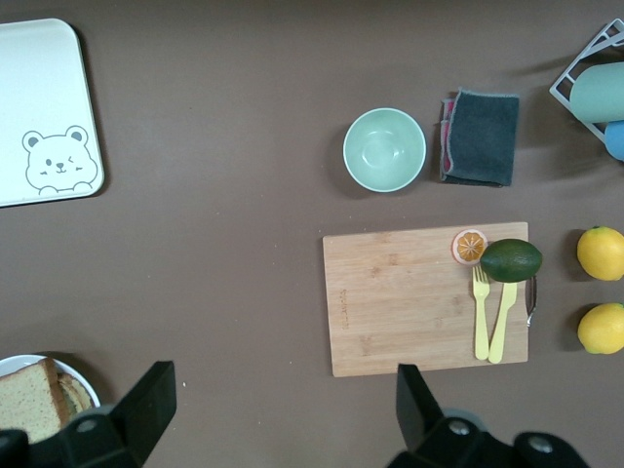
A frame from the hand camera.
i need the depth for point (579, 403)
around 643 millimetres

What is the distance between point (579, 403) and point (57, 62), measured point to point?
around 1025 millimetres

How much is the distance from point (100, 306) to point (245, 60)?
around 470 millimetres

